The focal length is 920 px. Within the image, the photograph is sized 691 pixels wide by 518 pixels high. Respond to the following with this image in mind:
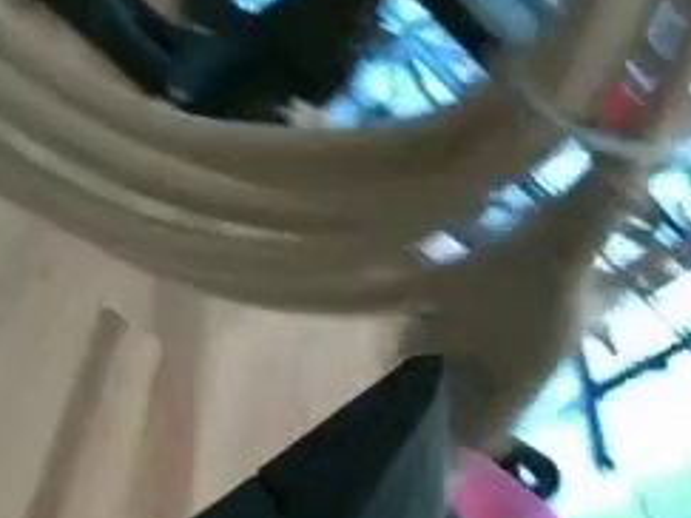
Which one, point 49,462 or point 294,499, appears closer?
point 294,499

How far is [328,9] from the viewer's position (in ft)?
2.330

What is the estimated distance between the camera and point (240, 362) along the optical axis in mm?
656

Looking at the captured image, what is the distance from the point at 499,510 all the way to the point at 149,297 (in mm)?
329

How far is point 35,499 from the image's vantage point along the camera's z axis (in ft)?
1.591

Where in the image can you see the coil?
(459, 172)

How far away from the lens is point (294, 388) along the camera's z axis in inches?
27.05

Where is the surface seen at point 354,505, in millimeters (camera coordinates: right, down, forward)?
(1, 18, 71)

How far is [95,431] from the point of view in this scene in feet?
1.755

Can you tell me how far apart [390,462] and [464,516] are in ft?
2.289

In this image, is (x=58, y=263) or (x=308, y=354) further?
(x=308, y=354)

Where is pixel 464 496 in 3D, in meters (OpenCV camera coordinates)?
(0.097, 0.189, 0.735)

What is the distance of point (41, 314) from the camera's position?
1.808 feet

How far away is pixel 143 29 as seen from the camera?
753 millimetres

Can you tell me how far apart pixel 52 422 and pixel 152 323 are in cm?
11.0

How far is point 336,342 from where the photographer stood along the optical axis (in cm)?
76.2

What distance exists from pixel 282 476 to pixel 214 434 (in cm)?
53.5
